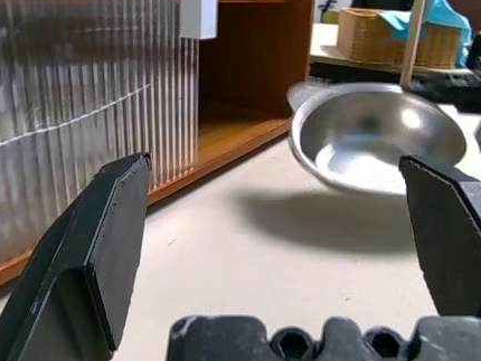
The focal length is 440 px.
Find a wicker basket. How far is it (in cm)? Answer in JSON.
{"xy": [366, 41], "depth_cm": 118.0}
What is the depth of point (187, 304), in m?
0.24
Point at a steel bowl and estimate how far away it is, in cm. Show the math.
Position in the image: (351, 129)
Edges: (290, 138), (464, 138)
Apparent size = 464 - 290 = 174 px
True size: about 13.8 cm
Depth = focal length * true size / apparent size = 440 * 13.8 / 174 = 34.9 cm
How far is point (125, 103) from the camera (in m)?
0.31
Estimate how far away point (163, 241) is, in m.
0.30
